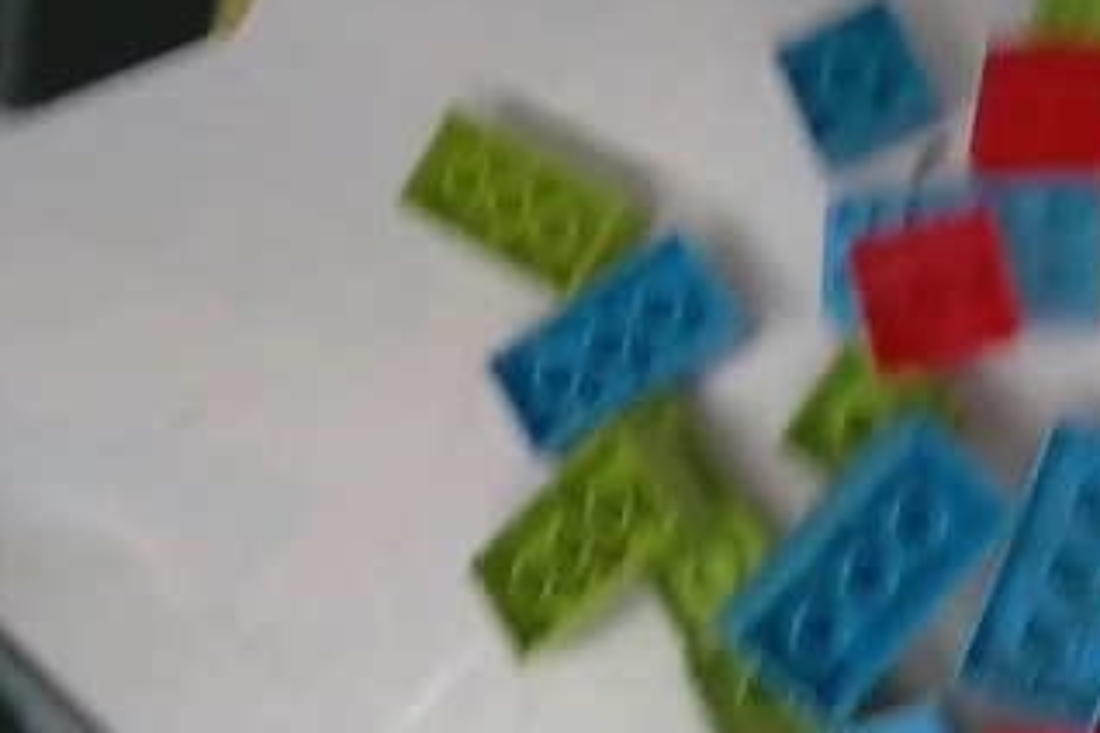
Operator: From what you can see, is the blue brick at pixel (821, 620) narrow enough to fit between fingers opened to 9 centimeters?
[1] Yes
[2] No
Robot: 1
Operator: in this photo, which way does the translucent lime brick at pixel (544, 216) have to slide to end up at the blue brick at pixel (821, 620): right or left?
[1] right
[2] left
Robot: 1
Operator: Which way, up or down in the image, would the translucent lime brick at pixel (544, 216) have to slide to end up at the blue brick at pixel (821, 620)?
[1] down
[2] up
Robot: 1
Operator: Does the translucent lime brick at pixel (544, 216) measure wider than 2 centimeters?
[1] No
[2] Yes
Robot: 2
